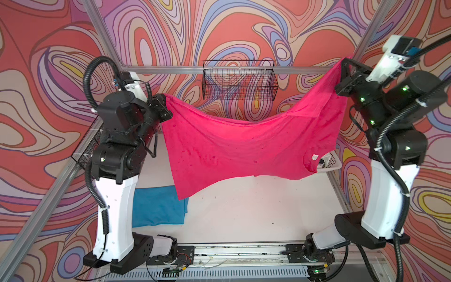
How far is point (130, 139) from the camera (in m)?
0.359
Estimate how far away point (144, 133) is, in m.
0.394
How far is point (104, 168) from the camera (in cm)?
33.7
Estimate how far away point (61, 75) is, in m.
0.595
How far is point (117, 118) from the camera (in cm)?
31.9
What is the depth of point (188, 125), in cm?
61.3
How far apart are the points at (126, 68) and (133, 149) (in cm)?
76.8
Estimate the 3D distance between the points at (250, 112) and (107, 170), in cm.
97.2
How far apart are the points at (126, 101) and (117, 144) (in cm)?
9.2
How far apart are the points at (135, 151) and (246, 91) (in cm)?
84.3
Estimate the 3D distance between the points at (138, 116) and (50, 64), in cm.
47.8
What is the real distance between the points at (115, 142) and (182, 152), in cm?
31.0
